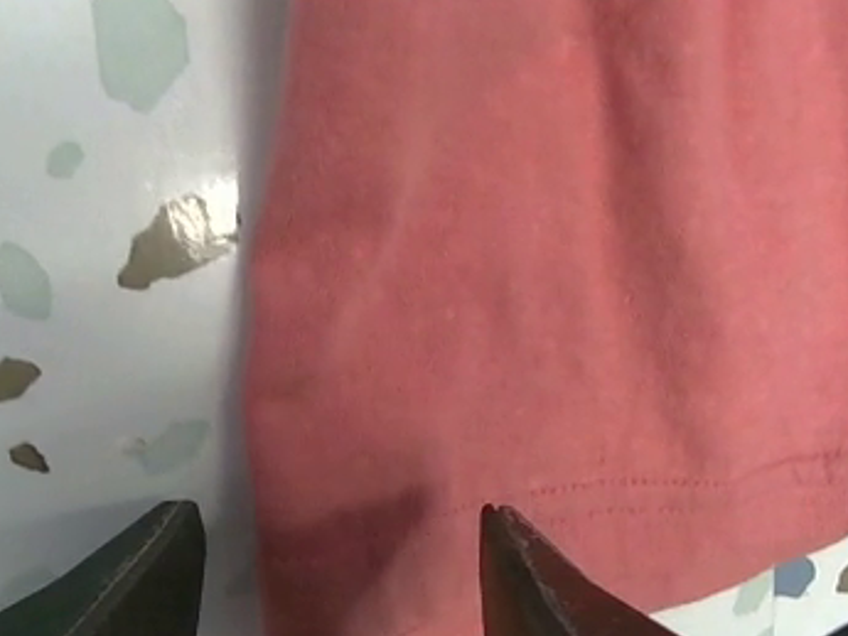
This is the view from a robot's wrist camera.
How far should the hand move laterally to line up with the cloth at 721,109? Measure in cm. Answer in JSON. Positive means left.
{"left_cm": -6.9}
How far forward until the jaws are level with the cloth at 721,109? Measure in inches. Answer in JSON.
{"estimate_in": 2.8}
